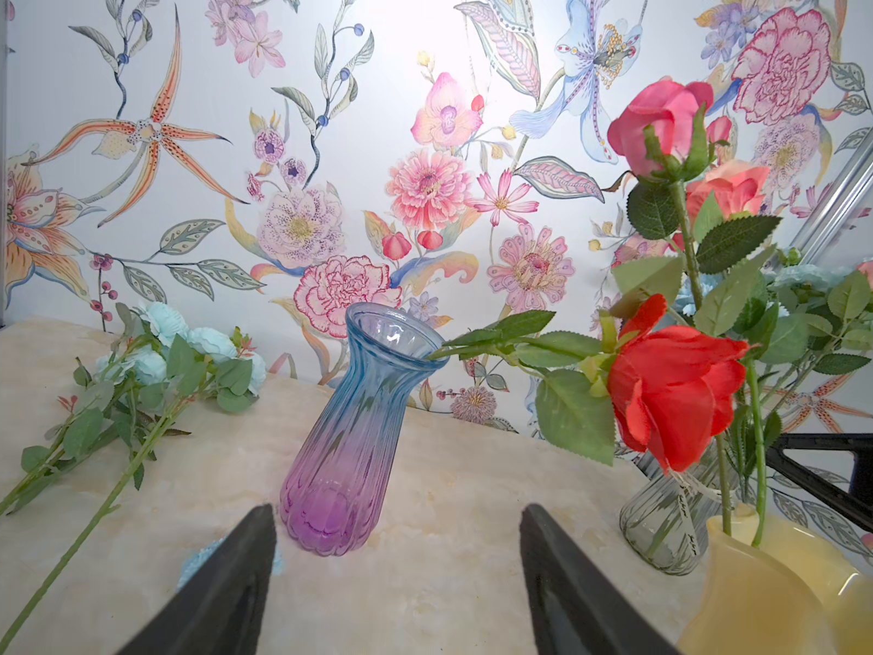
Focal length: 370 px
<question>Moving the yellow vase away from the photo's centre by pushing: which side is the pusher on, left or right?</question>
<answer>Left</answer>
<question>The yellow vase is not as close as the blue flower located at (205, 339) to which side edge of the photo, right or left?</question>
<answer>Left</answer>
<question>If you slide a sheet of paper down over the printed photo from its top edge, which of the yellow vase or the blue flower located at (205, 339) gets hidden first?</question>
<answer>The blue flower</answer>
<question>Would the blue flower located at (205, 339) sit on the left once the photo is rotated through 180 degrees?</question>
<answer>No</answer>
